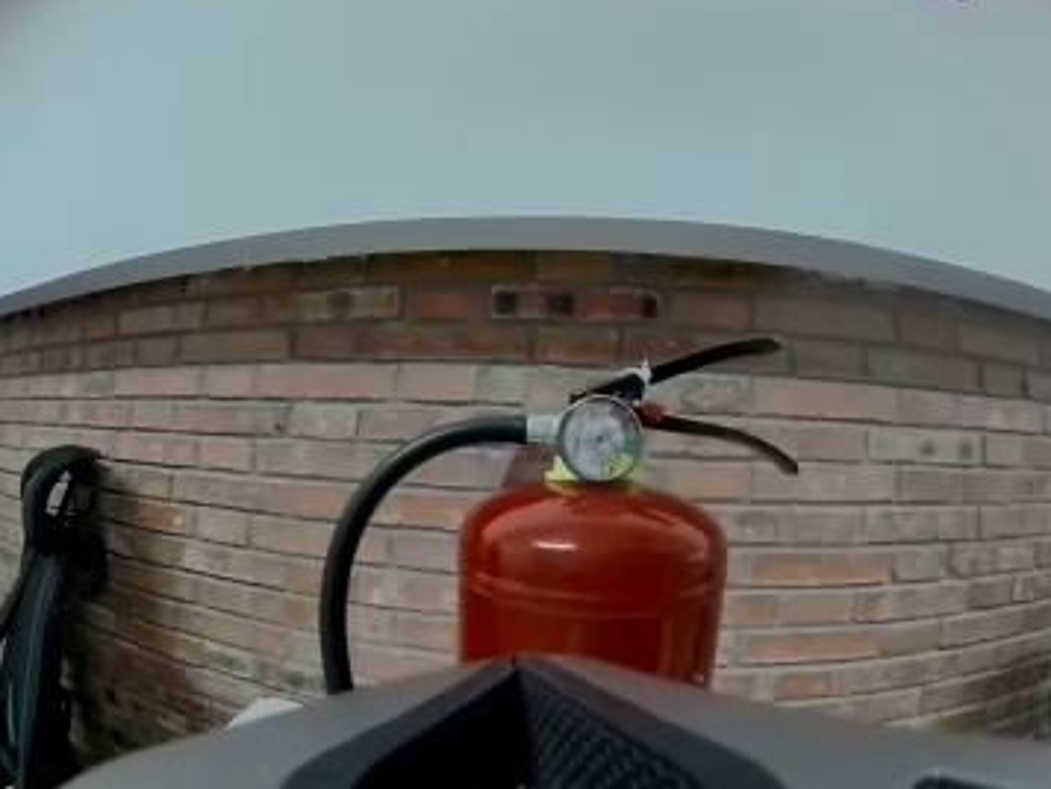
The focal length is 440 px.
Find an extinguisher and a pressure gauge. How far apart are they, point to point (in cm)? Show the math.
Extinguisher: pixel (569, 563), depth ≈ 16.4 cm
Pressure gauge: pixel (596, 437), depth ≈ 18.7 cm
Gap in the image plane ≈ 5.0 cm
Depth gap = 18.7 − 16.4 = 2.3 cm
Total distance = √(gap in the image plane² + depth gap²) = √(5.0² + 2.3²) = 5.5 cm
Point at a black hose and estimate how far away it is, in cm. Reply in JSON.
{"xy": [499, 428], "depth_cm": 21.3}
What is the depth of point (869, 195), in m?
0.404
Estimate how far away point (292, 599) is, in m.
0.623
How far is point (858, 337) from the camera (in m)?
0.543
